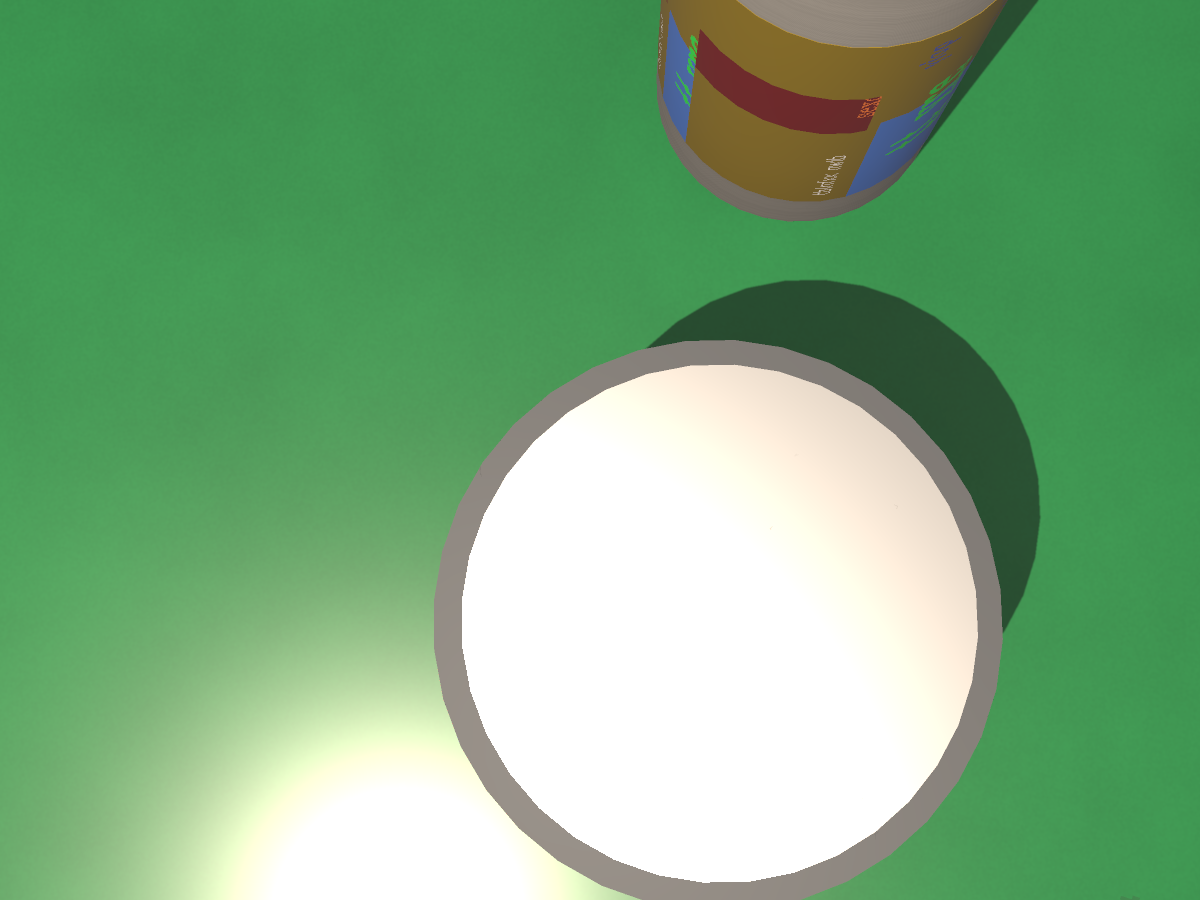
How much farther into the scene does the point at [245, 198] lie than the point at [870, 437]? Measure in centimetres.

11.8cm

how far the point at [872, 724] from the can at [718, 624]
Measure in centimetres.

2.3cm

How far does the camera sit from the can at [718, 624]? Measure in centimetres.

22.8cm

